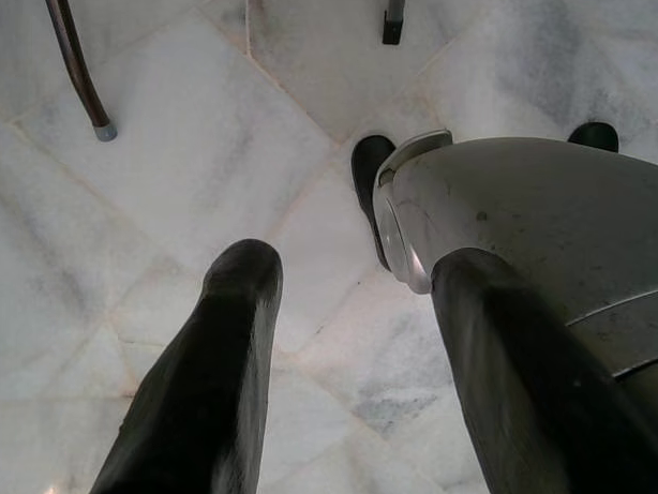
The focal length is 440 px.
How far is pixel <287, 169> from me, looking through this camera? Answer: 0.593 metres
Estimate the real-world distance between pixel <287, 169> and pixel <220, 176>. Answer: 0.093 metres
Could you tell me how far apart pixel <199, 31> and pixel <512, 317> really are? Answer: 0.595 metres
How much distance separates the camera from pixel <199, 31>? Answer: 0.552 metres
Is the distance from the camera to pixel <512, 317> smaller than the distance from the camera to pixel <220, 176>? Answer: yes
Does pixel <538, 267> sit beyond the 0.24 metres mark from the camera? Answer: no
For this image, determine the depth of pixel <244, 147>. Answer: 0.586 metres
